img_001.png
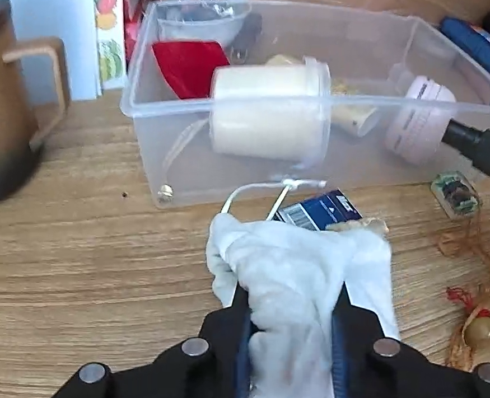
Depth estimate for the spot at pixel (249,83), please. roughly 18.1 cm
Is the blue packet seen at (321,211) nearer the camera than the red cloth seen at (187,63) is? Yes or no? yes
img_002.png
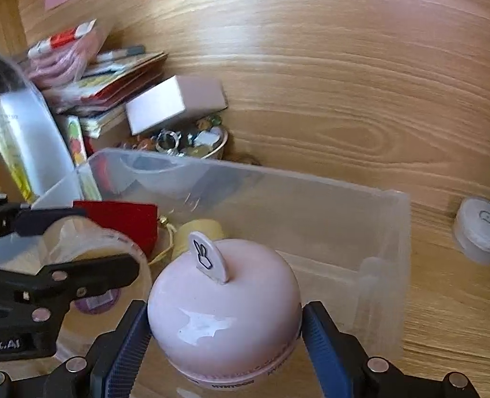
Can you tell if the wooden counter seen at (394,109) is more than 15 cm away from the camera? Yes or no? yes
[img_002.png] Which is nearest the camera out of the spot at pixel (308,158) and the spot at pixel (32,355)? the spot at pixel (32,355)
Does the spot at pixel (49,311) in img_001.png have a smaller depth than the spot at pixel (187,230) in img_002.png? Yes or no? yes
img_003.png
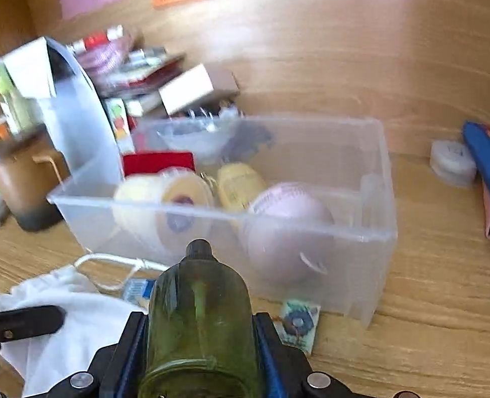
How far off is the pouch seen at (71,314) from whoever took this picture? roughly 15.5 cm
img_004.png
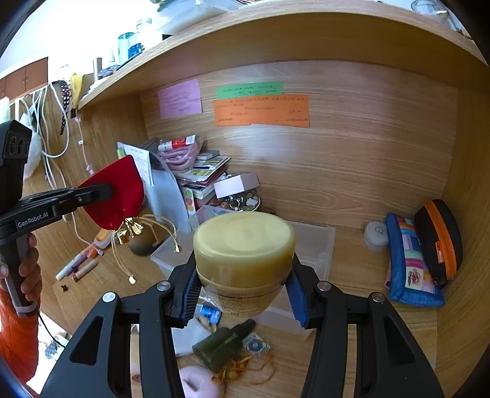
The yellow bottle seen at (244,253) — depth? roughly 8.0 cm
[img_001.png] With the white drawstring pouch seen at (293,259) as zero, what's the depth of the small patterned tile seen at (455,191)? roughly 9.9 cm
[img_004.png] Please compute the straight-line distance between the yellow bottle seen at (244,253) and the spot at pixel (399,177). roughly 36.5 cm
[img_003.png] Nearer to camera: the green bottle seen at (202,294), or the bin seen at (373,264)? the green bottle
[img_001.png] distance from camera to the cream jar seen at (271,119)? roughly 15.9 cm
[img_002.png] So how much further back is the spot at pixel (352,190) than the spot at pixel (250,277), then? roughly 7.6 cm
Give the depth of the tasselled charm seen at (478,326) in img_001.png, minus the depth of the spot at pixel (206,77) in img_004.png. -20.2 cm
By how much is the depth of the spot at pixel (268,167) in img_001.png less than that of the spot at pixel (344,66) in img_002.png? 4.3 cm
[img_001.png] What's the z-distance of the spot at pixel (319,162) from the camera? roughly 19.2 cm
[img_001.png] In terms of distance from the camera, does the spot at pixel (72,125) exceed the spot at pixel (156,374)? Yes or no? yes
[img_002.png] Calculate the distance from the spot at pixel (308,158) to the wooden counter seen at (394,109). roughly 10.5 cm
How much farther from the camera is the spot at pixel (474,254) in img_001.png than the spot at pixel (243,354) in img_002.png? 10.8 cm
